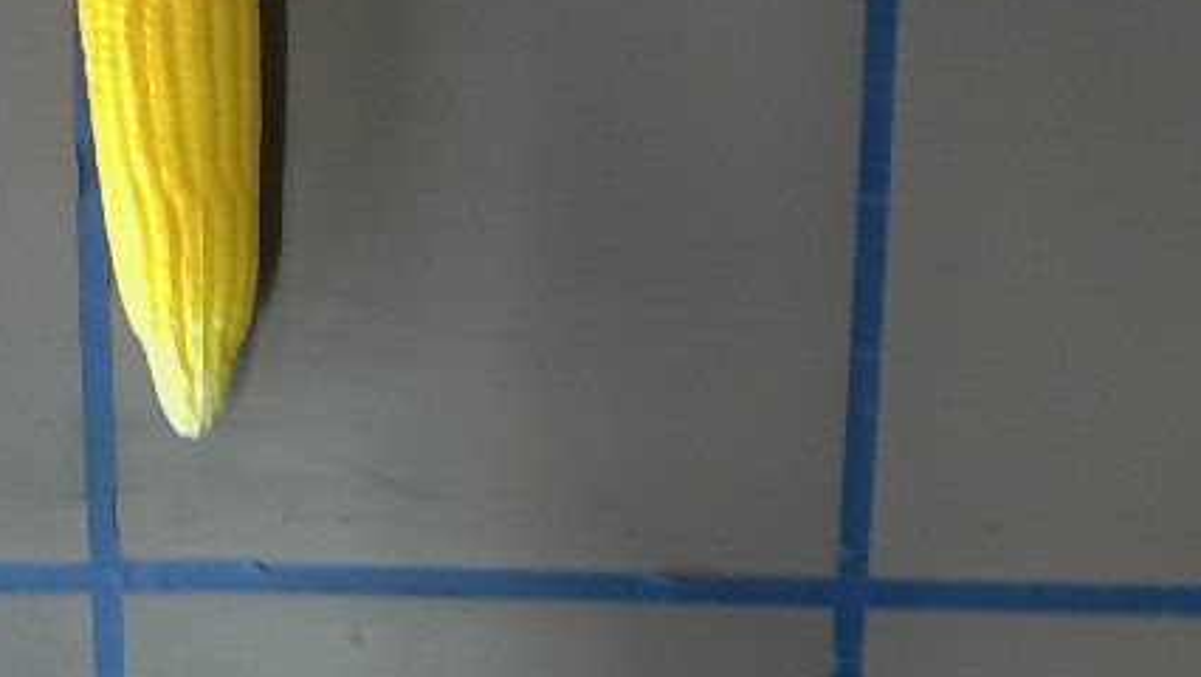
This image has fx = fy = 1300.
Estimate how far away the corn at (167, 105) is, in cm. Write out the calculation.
Physical size ≈ 4.7 cm
Edges: (90, 109), (257, 101)
Apparent size = √((257 − 90)² + (109 − 101)²) = 167 px
Depth = focal length × physical size / apparent size = 1300 × 4.7 / 167 = 36.6 cm
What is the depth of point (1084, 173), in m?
0.395
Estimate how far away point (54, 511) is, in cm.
42.6
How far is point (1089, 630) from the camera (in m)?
0.414
